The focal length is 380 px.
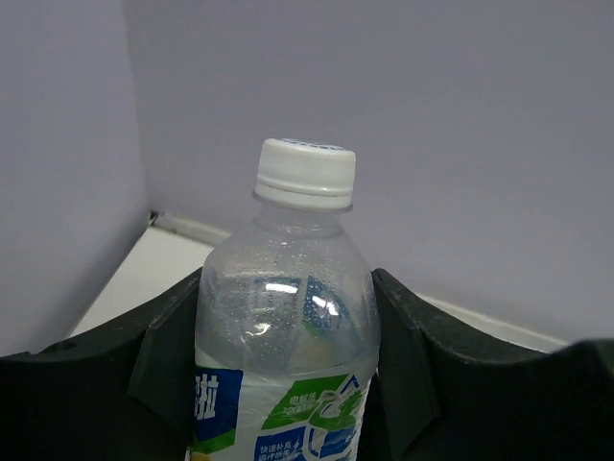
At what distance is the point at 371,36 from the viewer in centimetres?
39.1

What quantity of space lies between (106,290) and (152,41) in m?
0.340

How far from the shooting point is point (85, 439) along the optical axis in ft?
0.215

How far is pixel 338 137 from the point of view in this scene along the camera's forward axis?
48.4 centimetres

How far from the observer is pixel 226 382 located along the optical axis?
0.341 ft

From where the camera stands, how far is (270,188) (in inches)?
4.66

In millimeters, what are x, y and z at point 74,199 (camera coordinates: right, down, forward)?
(-284, -44, 449)

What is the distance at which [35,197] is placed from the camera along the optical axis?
38.6 cm

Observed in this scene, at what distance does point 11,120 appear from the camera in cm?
32.7

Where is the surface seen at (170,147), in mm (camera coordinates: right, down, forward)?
(-208, -132, 559)

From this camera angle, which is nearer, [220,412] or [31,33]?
[220,412]

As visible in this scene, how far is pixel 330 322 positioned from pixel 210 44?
43.2cm

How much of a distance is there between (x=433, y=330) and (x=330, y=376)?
0.034 m

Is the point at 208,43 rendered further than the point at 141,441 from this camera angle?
Yes

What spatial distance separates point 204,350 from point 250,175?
47.1cm

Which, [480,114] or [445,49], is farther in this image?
[480,114]

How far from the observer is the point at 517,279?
22.97 inches
